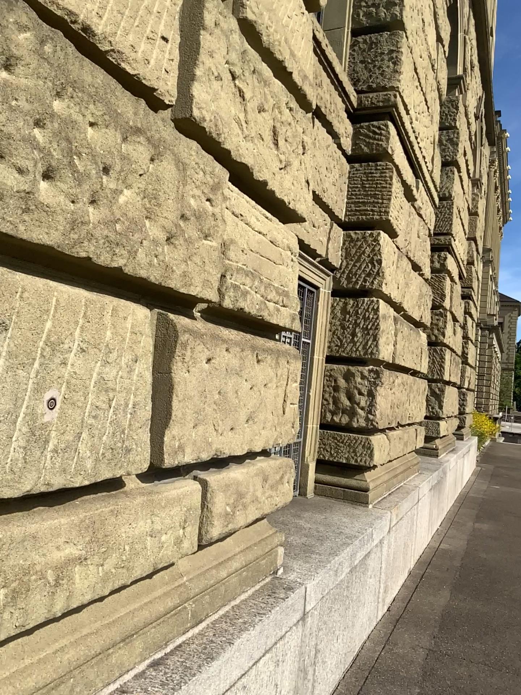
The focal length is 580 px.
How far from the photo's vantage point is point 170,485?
1691mm

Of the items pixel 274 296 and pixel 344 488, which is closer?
pixel 274 296

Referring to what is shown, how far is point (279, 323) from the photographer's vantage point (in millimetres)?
2406

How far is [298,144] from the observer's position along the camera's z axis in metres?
2.54

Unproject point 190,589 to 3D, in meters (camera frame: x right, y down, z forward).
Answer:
(-0.22, 0.81, 1.87)

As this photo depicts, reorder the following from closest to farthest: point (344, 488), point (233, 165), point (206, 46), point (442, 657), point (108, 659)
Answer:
point (108, 659) → point (206, 46) → point (233, 165) → point (442, 657) → point (344, 488)

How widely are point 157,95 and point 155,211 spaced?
333 mm

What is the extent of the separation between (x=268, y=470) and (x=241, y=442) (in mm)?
411

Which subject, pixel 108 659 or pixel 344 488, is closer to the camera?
pixel 108 659

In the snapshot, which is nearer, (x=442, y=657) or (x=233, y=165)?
(x=233, y=165)

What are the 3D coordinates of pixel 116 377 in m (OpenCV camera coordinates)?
(-0.35, 0.09, 1.44)

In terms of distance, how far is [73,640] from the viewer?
1.37m

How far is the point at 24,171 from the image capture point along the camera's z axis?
1.12 m

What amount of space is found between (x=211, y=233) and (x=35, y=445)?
3.04 ft

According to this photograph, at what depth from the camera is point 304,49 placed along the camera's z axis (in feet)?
8.61

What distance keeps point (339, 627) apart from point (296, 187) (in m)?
2.21

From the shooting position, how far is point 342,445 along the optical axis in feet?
13.9

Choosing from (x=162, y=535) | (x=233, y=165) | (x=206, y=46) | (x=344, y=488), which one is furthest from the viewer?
(x=344, y=488)

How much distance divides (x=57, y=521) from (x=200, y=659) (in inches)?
31.5

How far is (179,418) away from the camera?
5.52 feet

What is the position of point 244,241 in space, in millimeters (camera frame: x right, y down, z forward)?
(-55, -356, 2096)

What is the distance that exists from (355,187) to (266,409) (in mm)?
2562

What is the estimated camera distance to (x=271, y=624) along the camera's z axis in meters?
2.12
